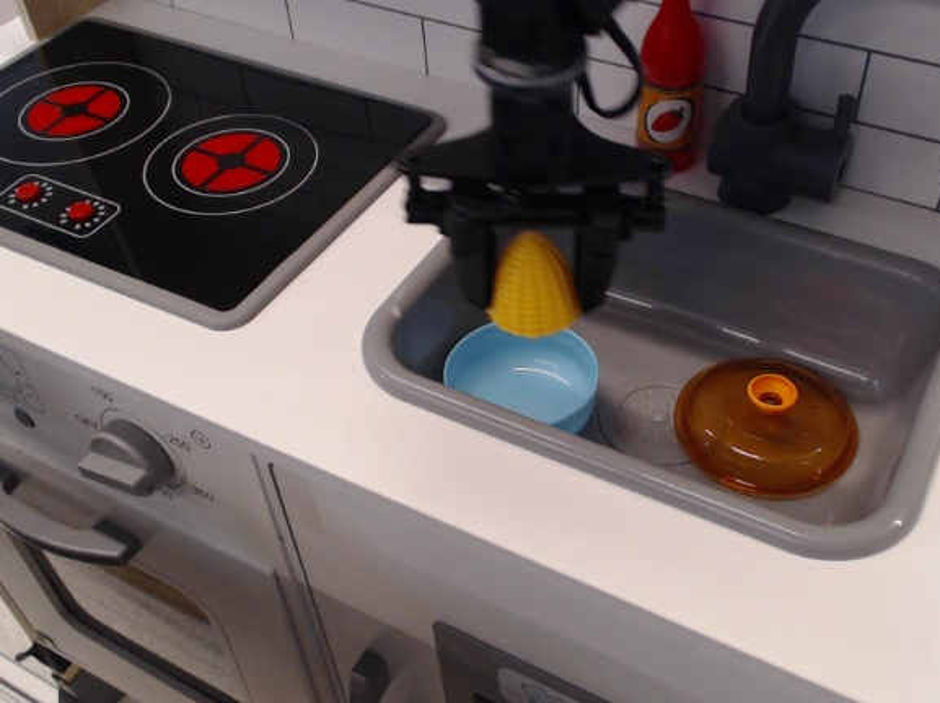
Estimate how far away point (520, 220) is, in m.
0.383
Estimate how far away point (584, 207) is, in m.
0.378
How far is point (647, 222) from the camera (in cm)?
37.8
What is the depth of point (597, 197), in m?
0.371
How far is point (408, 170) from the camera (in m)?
0.368
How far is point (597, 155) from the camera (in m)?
0.369
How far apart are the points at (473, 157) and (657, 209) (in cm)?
7.2
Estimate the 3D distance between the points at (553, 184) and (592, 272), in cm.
4.3
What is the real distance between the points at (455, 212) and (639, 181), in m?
0.069
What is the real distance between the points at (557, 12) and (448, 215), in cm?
9.1
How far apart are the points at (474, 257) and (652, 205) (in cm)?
7.1
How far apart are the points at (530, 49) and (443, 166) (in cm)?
6.3
